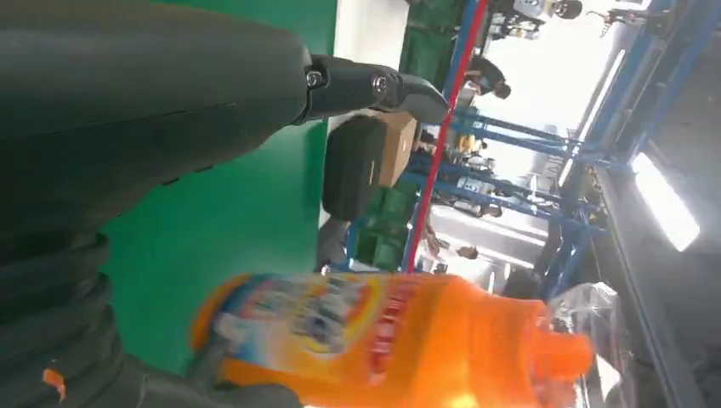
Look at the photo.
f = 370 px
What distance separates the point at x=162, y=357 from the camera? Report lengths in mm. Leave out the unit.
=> 556
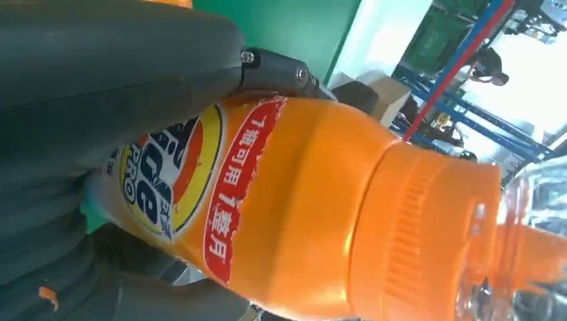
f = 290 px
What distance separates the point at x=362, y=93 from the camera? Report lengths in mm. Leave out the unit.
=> 834
